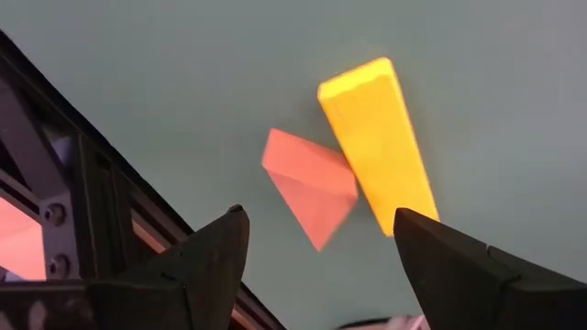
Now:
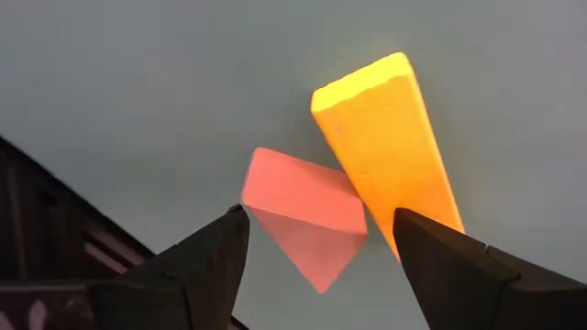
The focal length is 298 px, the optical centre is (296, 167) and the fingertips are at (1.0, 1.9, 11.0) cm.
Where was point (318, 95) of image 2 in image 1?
[323, 86]
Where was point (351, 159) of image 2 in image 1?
[348, 140]
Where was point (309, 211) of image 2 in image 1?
[313, 176]
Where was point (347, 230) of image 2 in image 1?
[341, 194]
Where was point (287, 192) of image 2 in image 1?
[296, 161]
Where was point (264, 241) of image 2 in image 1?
[276, 199]
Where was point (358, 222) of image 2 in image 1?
[351, 188]
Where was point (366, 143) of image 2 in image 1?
[360, 128]
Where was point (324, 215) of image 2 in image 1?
[324, 180]
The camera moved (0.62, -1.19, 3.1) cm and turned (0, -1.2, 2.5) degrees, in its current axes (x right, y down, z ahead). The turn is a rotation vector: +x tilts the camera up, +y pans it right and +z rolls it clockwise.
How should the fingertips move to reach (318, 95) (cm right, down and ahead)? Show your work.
Same point in image 1: (323, 86)
Lens distortion: small
Corrected for the turn = (323, 86) rotated by (0, 1.2, -2.5) degrees = (326, 85)
Parallax in y = 85 − 95 = -10 px
Pixels from centre = 85 − 167 = -82 px
Depth = (focal length × move down − pixels from centre × move ahead) / parallax = (298 × (-1.19) − (-82) × 3.1) / (-10) = (-354.62 − (-254.2)) / (-10) = -100.42 / (-10) = 10.0 cm
Right of the camera = (x − centre x) × depth / focal length = (318 − 296) × 10.0 / 298 = 0.7 cm
Down from the camera = (y − centre y) × depth / focal length = (95 − 167) × 10.0 / 298 = -2.4 cm
From the fingertips = (right, down, depth) − fingertips = (0.7, -2.4, 10.0) − (1.0, 1.9, 11.0) = (-0.3, -4.3, -1.0) cm
Would the fingertips close on that exact spot? no
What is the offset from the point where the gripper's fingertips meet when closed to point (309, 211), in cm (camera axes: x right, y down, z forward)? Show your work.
Same point in image 1: (313, 176)
Lens distortion: small
Corrected for the turn = (313, 176) rotated by (0, 1.2, -2.5) degrees = (320, 175)
Parallax in y = 175 − 211 = -36 px
Pixels from centre = 175 − 167 = 8 px
Depth = (focal length × move down − pixels from centre × move ahead) / parallax = (298 × (-1.19) − 8 × 3.1) / (-36) = (-354.62 − 24.8) / (-36) = -379.42 / (-36) = 10.5 cm
Right of the camera = (x − centre x) × depth / focal length = (309 − 296) × 10.5 / 298 = 0.5 cm
Down from the camera = (y − centre y) × depth / focal length = (211 − 167) × 10.5 / 298 = 1.6 cm
From the fingertips = (right, down, depth) − fingertips = (0.5, 1.6, 10.5) − (1.0, 1.9, 11.0) = (-0.5, -0.3, -0.5) cm
Would the fingertips close on that exact spot? yes
